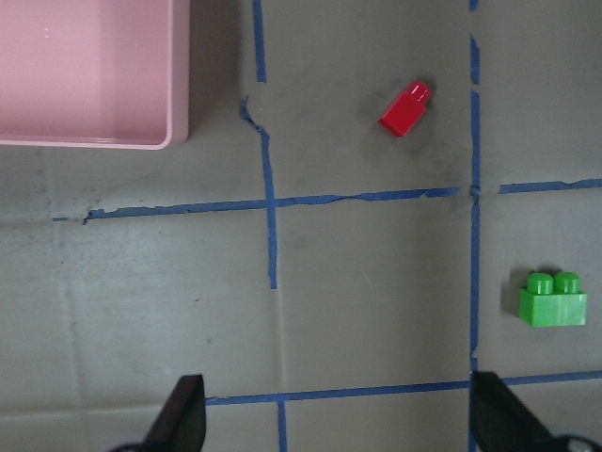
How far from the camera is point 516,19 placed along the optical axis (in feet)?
1.576

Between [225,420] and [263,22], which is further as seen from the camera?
[225,420]

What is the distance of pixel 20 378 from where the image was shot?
525 millimetres

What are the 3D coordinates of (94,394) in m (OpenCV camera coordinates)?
(-0.260, 0.209, 0.530)

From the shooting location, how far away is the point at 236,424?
1.773 ft

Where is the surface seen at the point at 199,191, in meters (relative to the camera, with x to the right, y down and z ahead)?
(-0.123, -0.036, 0.499)

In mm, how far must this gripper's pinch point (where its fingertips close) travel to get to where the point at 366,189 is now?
362

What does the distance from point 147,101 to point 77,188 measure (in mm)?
128

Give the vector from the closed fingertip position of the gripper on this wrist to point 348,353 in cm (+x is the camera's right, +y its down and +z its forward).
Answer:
(4.0, 9.9, 37.1)

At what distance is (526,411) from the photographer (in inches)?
4.64

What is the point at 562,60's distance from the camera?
19.20 inches

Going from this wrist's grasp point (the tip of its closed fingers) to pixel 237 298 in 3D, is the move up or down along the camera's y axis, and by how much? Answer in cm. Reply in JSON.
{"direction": "down", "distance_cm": 3.0}

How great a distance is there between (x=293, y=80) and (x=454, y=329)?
351 millimetres

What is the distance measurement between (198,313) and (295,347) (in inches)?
4.91

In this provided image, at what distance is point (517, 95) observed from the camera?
1.615ft

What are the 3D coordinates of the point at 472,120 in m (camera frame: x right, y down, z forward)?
(0.189, -0.117, 0.495)

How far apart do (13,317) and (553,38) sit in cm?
70.2

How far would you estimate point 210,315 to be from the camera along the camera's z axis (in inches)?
20.48

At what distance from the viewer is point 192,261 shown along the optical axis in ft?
1.674

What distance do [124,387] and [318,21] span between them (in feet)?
1.595

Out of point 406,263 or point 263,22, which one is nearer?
point 263,22

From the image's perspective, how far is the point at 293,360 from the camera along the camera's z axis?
0.530m

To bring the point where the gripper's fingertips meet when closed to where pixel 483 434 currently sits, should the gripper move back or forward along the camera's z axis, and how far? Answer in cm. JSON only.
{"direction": "back", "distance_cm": 2.4}

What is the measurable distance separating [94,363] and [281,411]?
0.235m

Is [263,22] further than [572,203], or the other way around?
[572,203]
